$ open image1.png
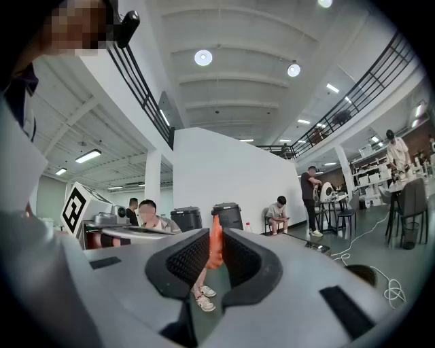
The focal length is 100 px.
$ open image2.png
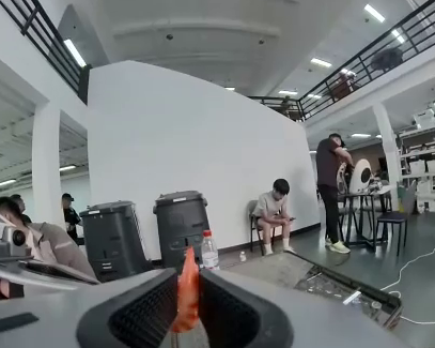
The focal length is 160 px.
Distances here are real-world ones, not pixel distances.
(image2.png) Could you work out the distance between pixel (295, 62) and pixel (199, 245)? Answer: 6.29m
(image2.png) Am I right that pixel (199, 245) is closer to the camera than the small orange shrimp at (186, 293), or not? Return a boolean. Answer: false
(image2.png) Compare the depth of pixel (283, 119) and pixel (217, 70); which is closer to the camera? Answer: pixel (283, 119)
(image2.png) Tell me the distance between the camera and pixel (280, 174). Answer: 2.71m
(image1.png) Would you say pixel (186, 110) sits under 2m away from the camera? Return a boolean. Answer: false
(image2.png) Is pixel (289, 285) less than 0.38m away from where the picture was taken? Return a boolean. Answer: false
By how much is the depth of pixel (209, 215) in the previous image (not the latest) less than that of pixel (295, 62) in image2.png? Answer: 2.42m
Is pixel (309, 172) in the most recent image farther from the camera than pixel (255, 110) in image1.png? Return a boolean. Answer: false
